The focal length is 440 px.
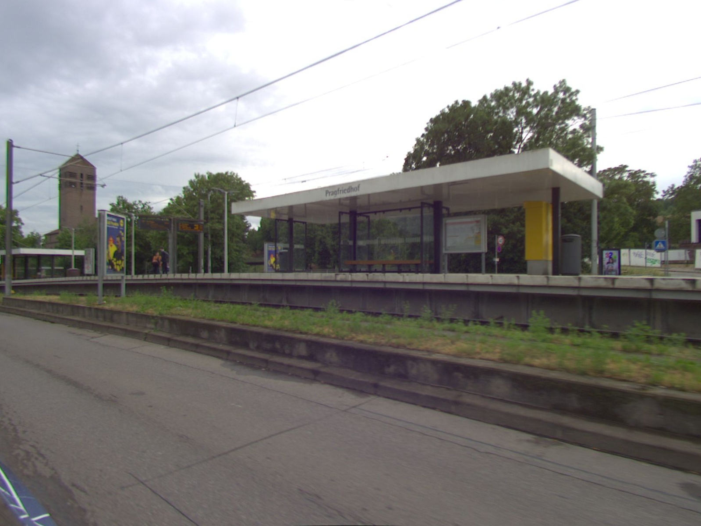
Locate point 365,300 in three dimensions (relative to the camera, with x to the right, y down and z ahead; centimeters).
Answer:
(44, 109, 1301)

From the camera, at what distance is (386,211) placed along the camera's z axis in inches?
607

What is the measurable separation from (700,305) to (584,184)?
14.5 ft

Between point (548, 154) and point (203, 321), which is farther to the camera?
point (548, 154)

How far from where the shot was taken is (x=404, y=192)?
12470mm

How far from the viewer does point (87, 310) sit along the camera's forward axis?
12.3 m

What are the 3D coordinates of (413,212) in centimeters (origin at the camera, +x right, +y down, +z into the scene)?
(241, -188, 1675)

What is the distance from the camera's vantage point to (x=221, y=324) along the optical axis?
7928 millimetres

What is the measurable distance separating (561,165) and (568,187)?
211 cm

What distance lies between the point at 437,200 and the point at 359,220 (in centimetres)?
340

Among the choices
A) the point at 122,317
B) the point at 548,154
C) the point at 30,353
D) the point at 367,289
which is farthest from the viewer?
the point at 367,289

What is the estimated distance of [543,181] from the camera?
1117cm

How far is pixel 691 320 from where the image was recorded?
317 inches

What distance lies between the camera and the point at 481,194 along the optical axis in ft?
41.5

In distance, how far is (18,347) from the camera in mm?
8678

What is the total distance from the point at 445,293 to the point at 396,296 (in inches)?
60.5

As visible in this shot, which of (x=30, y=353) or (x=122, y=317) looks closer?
(x=30, y=353)

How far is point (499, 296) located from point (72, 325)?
11379 mm

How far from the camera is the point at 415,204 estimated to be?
48.3 feet

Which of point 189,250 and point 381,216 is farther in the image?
point 189,250

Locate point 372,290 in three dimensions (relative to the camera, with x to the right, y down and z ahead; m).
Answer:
(0.64, 0.78, 12.84)

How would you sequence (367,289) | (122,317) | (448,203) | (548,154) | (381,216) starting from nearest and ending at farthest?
(548,154)
(122,317)
(367,289)
(448,203)
(381,216)

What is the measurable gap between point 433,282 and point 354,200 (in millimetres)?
4202
